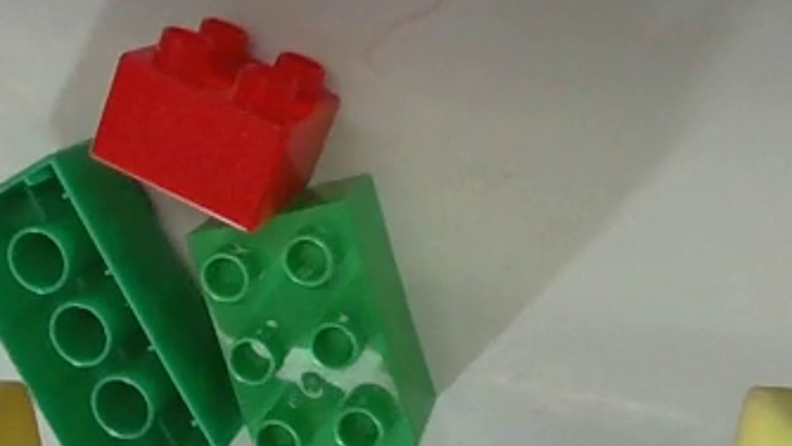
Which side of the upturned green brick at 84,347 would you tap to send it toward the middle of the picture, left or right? Left
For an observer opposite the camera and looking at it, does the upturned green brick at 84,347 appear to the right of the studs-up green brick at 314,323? Yes
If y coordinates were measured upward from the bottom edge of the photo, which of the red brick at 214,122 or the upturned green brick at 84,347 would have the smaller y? The upturned green brick
